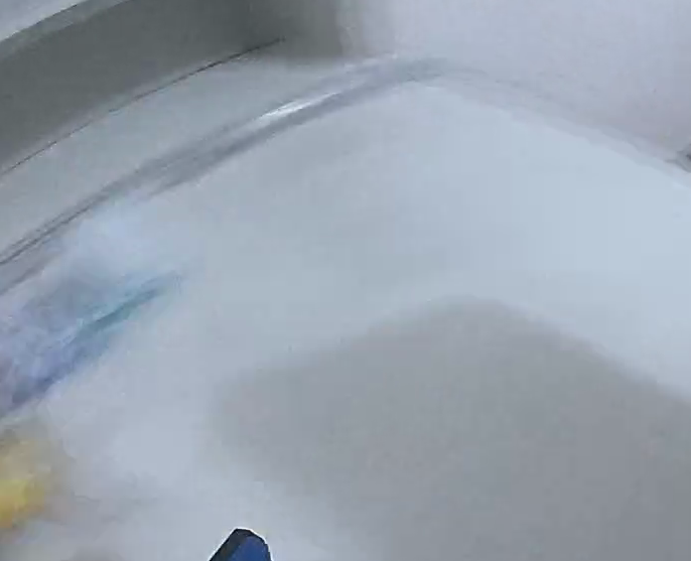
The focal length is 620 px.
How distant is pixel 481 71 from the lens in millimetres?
805

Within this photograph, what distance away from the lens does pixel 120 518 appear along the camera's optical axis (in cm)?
19.5

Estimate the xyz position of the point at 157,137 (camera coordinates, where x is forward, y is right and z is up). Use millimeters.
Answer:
(445, -145, 108)

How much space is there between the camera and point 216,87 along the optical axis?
1.658 feet

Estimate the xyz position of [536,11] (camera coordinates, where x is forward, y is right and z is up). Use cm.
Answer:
(80.2, 24.9, 39.4)

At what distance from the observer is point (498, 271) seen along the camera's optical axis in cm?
25.3

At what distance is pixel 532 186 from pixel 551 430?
150 mm

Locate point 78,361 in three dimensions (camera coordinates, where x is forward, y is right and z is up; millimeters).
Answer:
(263, -124, -32)

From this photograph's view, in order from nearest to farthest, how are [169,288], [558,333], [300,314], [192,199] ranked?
1. [558,333]
2. [300,314]
3. [169,288]
4. [192,199]

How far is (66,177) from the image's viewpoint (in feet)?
1.416

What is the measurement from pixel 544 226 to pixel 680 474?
0.454ft

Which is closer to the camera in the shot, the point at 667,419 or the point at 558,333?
the point at 667,419

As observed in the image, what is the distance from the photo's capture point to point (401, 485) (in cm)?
18.4

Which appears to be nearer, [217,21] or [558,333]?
[558,333]

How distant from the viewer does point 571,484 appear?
170 mm

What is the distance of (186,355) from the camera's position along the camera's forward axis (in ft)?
0.823

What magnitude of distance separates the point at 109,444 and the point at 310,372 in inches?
3.35

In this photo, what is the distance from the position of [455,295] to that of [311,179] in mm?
132

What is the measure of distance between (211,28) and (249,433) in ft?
1.468

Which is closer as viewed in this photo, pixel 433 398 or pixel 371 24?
pixel 433 398

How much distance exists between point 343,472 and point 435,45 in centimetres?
66.4

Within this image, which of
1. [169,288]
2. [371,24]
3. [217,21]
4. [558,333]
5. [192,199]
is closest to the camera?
[558,333]

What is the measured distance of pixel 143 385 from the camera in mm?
243
